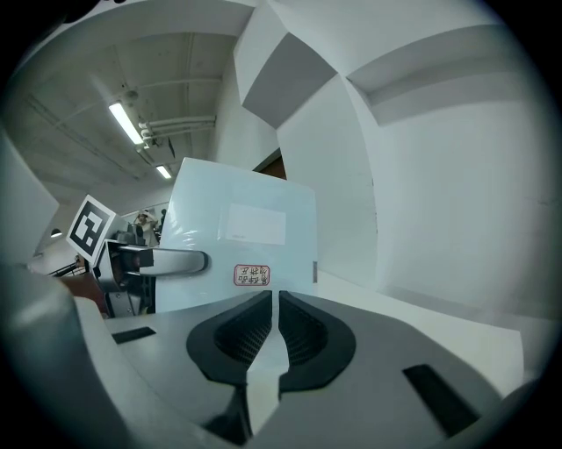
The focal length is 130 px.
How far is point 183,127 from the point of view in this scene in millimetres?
1757

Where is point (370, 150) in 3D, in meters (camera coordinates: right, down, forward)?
(0.258, -0.211, 0.304)

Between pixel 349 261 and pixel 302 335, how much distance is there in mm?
455

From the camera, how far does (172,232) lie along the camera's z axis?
0.135 meters

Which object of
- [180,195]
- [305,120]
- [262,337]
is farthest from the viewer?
[305,120]

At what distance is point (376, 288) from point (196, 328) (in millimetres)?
523

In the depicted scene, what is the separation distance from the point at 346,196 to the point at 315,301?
15.66 inches

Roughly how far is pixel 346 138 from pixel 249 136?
36.08 inches

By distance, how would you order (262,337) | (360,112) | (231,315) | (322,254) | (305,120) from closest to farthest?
(231,315) → (262,337) → (360,112) → (305,120) → (322,254)

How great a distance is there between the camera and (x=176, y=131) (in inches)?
68.47

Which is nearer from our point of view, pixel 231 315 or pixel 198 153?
pixel 231 315

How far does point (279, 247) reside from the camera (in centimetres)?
18.3

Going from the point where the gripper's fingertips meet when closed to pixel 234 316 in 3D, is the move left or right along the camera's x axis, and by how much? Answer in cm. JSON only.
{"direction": "left", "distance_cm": 1.8}

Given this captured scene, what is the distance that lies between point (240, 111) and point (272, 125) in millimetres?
795

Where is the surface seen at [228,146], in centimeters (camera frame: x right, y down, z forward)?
(-66.0, -103.3, 153.0)

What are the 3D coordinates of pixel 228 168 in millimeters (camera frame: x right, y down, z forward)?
(-72, -80, 174)

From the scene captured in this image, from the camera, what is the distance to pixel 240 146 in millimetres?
1206

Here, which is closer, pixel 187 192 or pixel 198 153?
pixel 187 192

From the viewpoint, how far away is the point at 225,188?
169 mm

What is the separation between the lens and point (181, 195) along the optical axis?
145 mm

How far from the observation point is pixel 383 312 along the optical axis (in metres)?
0.284

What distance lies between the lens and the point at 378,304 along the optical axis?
1.039 ft

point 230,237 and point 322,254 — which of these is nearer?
point 230,237

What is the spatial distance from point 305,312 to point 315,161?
1.667 feet

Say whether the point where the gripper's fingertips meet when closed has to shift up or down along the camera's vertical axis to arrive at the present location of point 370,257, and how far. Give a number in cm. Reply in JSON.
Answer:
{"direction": "down", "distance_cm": 5.3}

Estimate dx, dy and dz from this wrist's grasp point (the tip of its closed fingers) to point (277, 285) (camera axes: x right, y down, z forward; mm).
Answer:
(4, 30, 65)

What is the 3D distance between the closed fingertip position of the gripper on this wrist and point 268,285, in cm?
6.8
